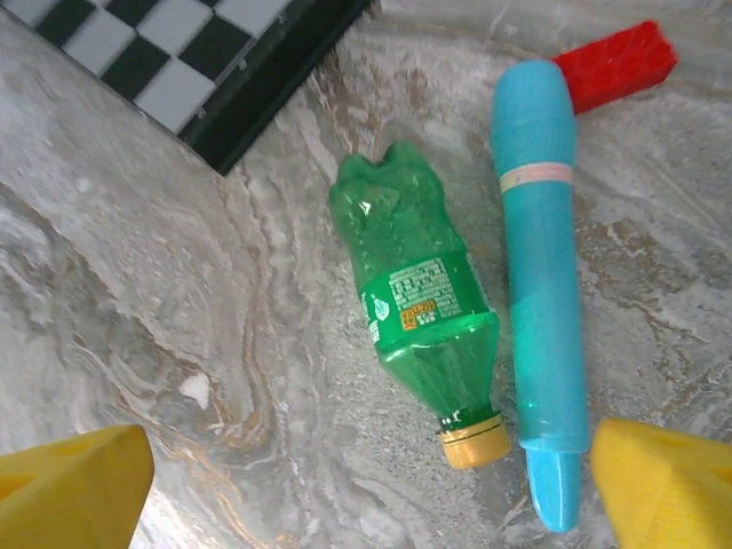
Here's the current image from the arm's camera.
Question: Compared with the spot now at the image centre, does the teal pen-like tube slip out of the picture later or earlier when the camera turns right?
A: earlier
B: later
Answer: B

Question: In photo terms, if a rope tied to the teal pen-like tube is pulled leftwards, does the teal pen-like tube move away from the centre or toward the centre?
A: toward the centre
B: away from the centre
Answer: A

